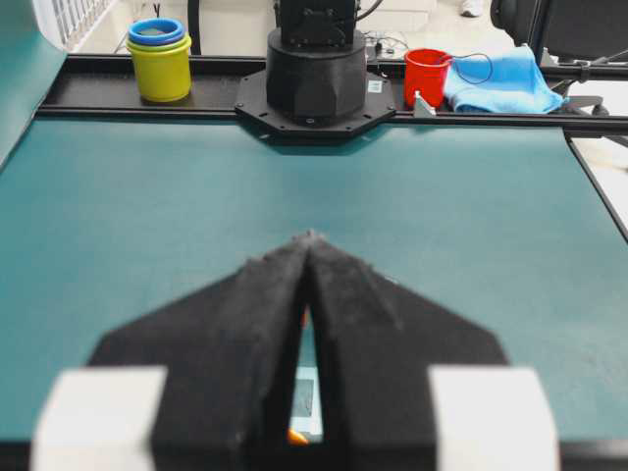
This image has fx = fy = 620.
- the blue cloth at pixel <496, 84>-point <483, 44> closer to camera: The blue cloth at pixel <496, 84>
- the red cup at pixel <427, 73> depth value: 86 centimeters
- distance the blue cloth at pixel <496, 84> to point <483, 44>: 202 centimeters
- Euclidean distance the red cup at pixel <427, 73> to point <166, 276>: 49 centimeters
